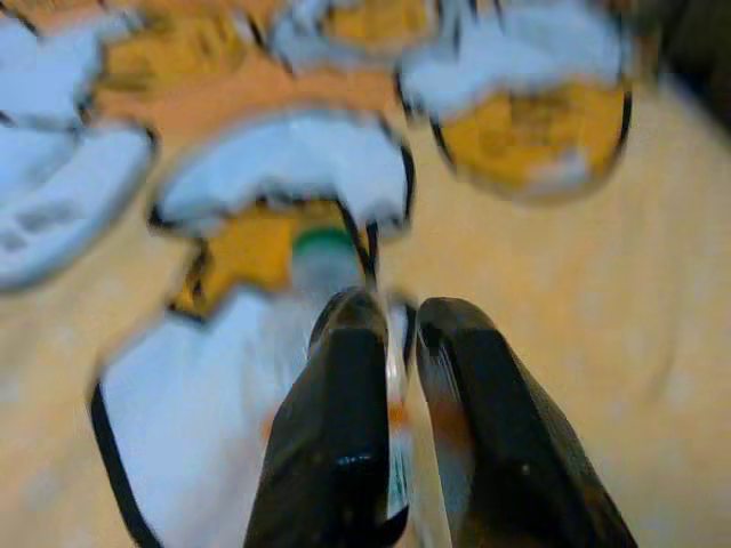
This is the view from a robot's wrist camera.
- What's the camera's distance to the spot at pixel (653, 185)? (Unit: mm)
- 232 millimeters
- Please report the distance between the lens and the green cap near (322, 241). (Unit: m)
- 0.208 meters
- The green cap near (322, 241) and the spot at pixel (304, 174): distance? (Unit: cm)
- 4.9 centimeters
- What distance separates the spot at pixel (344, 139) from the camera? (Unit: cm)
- 25.6 centimeters
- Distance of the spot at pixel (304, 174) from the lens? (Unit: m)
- 0.238 meters
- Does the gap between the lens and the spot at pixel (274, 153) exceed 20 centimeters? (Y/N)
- Y
